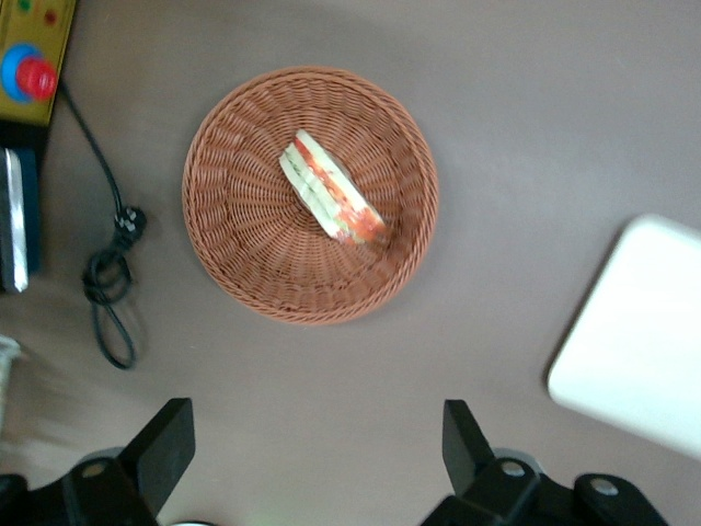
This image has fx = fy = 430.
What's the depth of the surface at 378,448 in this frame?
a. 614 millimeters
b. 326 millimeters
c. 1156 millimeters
a
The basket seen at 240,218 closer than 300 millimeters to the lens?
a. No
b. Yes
a
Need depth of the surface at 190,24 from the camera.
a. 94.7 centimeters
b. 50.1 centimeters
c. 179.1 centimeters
b
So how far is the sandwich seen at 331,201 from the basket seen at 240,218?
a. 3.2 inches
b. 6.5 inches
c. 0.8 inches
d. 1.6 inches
b
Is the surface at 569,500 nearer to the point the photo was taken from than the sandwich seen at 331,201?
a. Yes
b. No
a
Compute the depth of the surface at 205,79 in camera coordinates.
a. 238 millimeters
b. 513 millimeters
b
